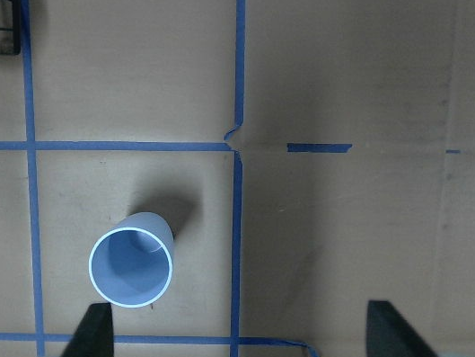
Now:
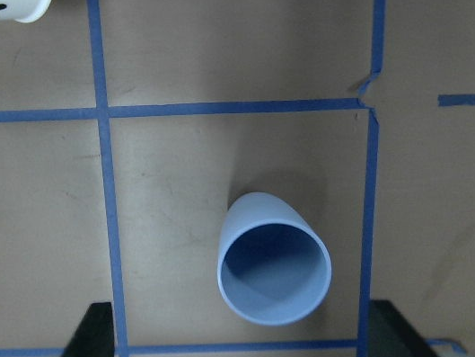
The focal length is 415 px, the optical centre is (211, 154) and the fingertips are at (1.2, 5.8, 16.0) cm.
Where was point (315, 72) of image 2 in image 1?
[193, 122]
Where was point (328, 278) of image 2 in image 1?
[170, 274]
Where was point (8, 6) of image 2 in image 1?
out of view
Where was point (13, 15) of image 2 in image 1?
out of view
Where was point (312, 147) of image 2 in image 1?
[191, 179]
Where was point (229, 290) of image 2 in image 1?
[101, 279]
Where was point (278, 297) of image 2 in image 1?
[142, 289]
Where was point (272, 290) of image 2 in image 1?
[138, 284]
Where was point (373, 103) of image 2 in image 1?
[237, 147]
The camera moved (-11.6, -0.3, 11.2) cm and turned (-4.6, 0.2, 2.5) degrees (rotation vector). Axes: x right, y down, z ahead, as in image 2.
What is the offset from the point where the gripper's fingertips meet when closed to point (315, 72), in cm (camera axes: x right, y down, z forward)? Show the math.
Match in image 1: (193, 122)
Lens distortion: small
Corrected for the turn = (193, 122) rotated by (4.6, -0.2, -2.5) degrees = (189, 89)
Disparity in x = 189 - 315 = -126 px
Pixels from centre = 189 - 211 = -22 px
Depth = (focal length * move right - pixels from centre * move ahead) / disparity = (415 * (-11.6) - (-22) * 11.2) / (-126) = (-4814 - (-246.4)) / (-126) = -4567.6 / (-126) = 36.3 cm
Right of the camera = (x - centre x) * depth / focal length = (315 - 211) * 36.3 / 415 = 9.1 cm
Down from the camera = (y - centre y) * depth / focal length = (72 - 154) * 36.3 / 415 = -7.2 cm
Offset = (right, down, depth) - fingertips = (9.1, -7.2, 36.3) - (1.2, 5.8, 16.0) = (7.9, -13.0, 20.3) cm
Between the fingers? no
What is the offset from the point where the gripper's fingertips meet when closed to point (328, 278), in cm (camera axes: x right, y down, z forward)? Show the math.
Match in image 1: (170, 274)
Lens distortion: small
Corrected for the turn = (170, 274) rotated by (4.6, -0.2, -2.5) degrees = (174, 240)
Disparity in x = 174 - 328 = -154 px
Pixels from centre = 174 - 211 = -37 px
Depth = (focal length * move right - pixels from centre * move ahead) / disparity = (415 * (-11.6) - (-37) * 11.2) / (-154) = (-4814 - (-414.4)) / (-154) = -4399.6 / (-154) = 28.6 cm
Right of the camera = (x - centre x) * depth / focal length = (328 - 211) * 28.6 / 415 = 8.1 cm
Down from the camera = (y - centre y) * depth / focal length = (278 - 154) * 28.6 / 415 = 8.5 cm
Offset = (right, down, depth) - fingertips = (8.1, 8.5, 28.6) - (1.2, 5.8, 16.0) = (6.9, 2.7, 12.6) cm
Between the fingers? no
